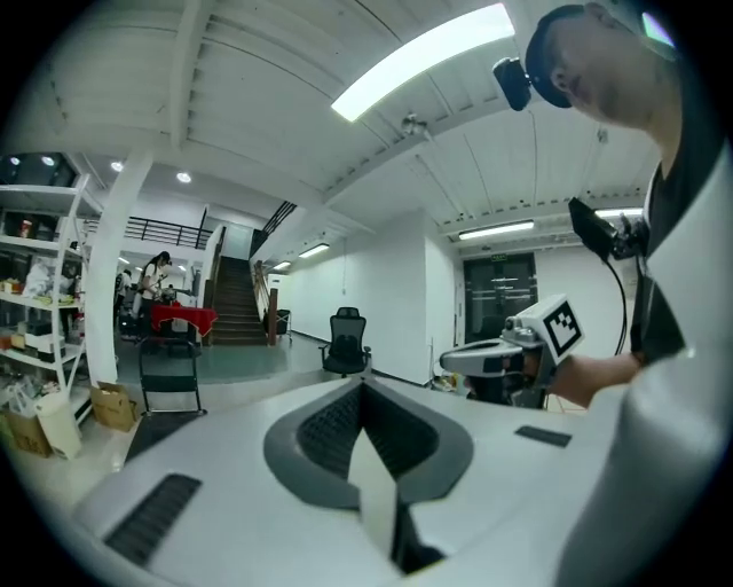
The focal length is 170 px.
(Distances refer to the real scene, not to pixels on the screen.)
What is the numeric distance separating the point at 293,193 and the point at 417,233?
1938mm

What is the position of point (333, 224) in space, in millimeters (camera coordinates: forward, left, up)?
(3323, 602, 1393)

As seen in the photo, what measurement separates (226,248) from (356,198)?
741.6 centimetres

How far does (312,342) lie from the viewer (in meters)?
4.244

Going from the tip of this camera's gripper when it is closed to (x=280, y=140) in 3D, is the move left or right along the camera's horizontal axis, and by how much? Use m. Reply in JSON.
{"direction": "left", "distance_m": 0.896}

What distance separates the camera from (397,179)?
2.005m

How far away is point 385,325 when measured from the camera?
9.587 feet

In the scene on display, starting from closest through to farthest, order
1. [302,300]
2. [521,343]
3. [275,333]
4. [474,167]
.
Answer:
[521,343]
[474,167]
[275,333]
[302,300]

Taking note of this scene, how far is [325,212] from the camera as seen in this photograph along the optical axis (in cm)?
246.3

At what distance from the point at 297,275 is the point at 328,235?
2352 millimetres

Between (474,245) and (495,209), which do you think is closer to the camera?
(495,209)

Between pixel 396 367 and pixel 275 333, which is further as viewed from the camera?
pixel 275 333

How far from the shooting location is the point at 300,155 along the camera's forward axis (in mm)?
1618

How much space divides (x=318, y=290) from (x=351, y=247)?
60.99 inches

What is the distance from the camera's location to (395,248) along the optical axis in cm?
291.6

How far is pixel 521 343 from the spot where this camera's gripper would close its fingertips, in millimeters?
215

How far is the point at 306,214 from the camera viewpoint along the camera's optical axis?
8.710 ft

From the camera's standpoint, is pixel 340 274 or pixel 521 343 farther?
pixel 340 274

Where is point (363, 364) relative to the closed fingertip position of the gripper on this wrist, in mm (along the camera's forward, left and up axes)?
(1893, 10, -805)

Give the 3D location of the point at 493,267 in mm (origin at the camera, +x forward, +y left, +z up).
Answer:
(3889, -3379, 666)

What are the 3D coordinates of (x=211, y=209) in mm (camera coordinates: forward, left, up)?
(5876, 6916, 3817)

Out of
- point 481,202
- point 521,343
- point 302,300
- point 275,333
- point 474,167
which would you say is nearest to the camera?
point 521,343

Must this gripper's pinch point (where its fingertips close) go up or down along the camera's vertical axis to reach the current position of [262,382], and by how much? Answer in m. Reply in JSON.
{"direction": "down", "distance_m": 0.999}

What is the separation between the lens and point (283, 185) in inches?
75.93

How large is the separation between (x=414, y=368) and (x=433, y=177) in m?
2.699

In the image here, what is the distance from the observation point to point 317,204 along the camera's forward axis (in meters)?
2.297

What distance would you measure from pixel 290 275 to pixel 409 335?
16.224ft
